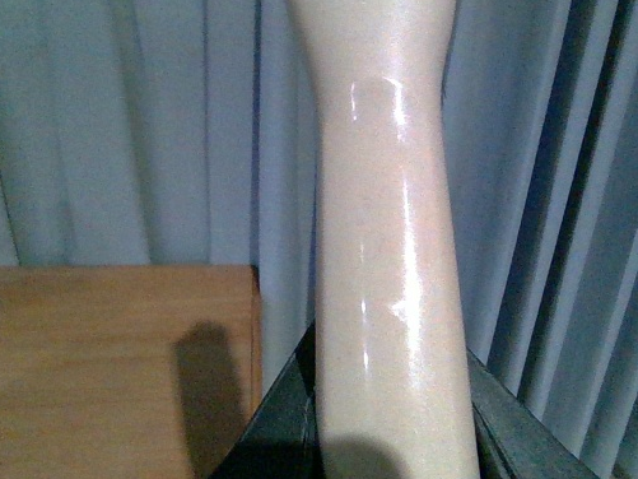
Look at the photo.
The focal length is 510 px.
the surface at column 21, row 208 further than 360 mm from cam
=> Yep
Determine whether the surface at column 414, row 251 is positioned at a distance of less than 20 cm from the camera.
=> Yep
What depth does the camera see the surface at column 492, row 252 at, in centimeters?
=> I'd estimate 80.2 cm.
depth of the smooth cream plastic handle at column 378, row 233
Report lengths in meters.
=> It's roughly 0.078 m from the lens.
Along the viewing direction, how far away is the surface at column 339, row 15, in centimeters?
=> Around 8.9 cm.
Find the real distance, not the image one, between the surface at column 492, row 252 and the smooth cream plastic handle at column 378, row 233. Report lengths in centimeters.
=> 77.3 cm or so.
